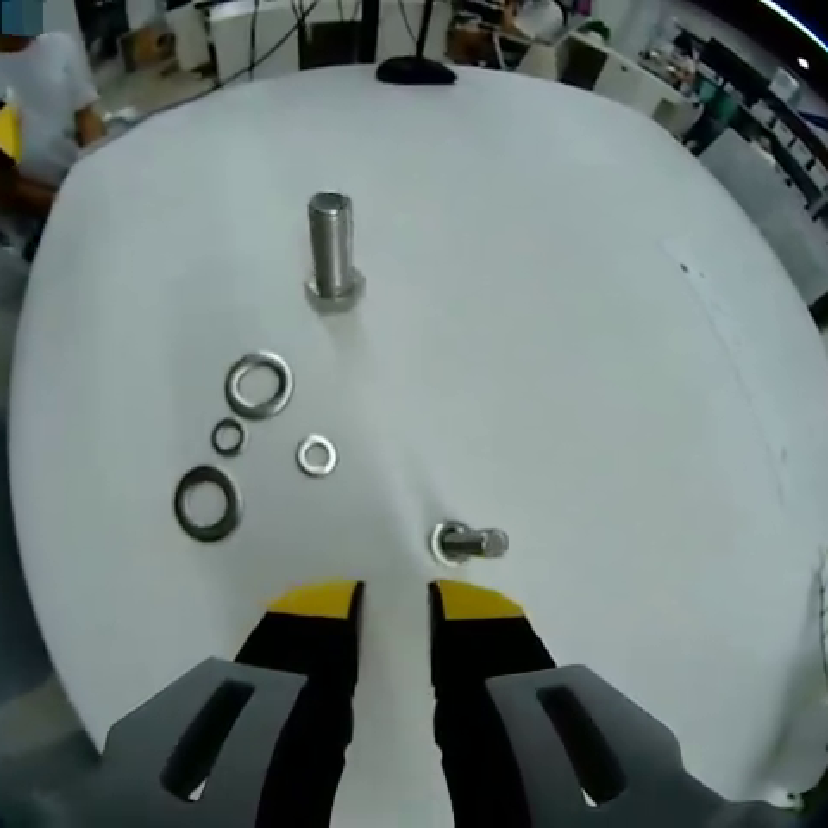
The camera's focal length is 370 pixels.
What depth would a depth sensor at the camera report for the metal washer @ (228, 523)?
Around 15.1cm.

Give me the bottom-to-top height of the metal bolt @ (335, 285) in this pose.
Around 6.5cm.

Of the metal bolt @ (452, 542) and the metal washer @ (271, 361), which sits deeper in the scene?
The metal washer.

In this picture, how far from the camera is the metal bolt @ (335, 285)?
Around 17.2cm.

